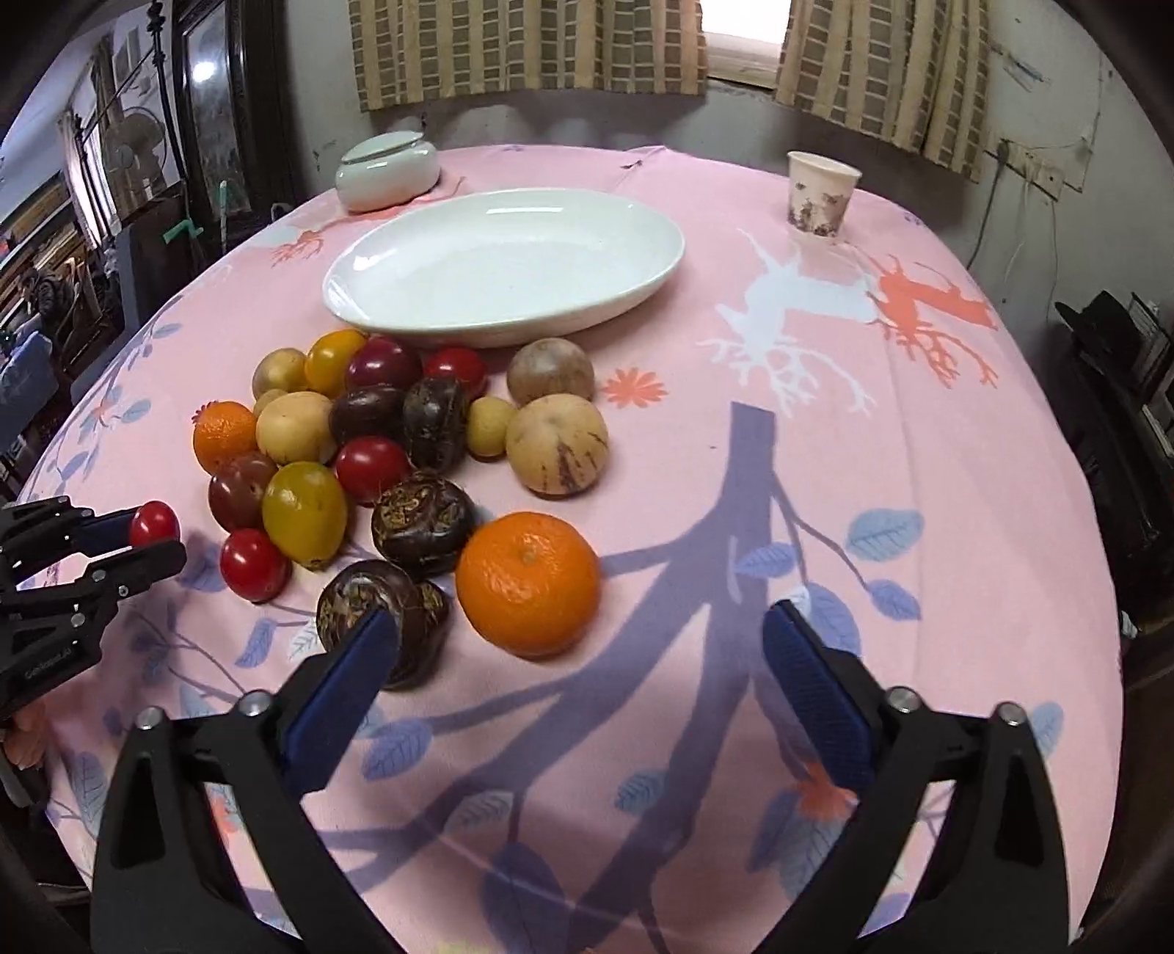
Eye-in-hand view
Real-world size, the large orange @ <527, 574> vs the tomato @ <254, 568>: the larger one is the large orange.
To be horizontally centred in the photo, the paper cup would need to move left.
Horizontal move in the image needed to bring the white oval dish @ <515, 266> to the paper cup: right.
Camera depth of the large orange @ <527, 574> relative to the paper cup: closer.
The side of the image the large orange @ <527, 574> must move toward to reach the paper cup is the right.
